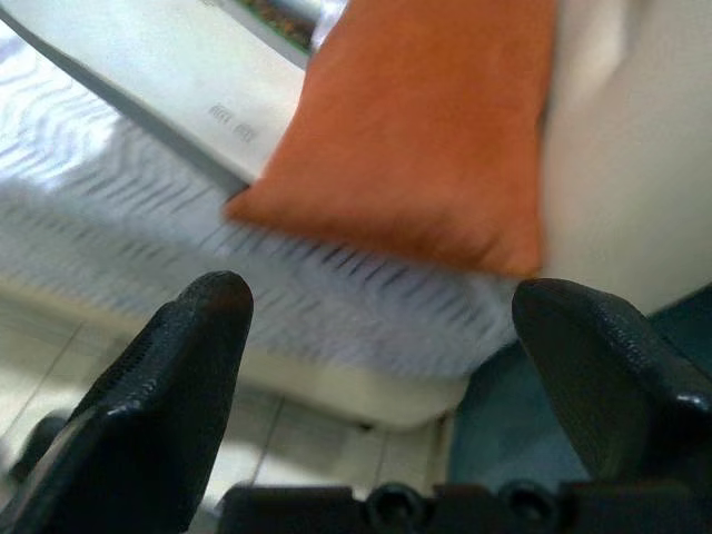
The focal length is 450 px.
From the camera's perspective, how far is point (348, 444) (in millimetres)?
776

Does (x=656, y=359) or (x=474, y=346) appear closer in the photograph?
(x=656, y=359)

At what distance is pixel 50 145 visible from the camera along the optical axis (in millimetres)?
395

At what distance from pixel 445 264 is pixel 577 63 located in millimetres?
214

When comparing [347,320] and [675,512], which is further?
[347,320]

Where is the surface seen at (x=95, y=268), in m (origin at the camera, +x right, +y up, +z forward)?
(-0.266, -0.005, 0.463)

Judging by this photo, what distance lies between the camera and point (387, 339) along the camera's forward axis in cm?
43.9

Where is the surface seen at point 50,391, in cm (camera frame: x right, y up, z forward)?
(-47.5, -19.9, 70.7)

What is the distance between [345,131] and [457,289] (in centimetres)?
15.8

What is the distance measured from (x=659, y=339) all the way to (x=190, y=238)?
36.8 centimetres

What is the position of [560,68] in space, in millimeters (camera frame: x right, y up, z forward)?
(170, 162, 375)

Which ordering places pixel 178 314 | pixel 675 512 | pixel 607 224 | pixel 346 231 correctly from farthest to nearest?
1. pixel 346 231
2. pixel 607 224
3. pixel 178 314
4. pixel 675 512

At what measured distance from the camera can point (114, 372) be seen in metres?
0.063

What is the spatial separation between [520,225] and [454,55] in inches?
5.79

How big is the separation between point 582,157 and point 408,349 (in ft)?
0.767

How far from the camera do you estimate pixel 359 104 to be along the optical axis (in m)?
0.338

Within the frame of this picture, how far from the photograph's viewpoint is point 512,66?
346 mm

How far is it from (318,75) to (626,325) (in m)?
0.351

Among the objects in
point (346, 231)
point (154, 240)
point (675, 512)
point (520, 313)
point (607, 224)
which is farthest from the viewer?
point (154, 240)

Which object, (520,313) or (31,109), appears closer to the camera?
(520,313)

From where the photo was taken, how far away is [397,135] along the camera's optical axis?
0.319 meters

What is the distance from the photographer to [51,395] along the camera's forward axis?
27.75 inches

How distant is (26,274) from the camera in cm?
52.1
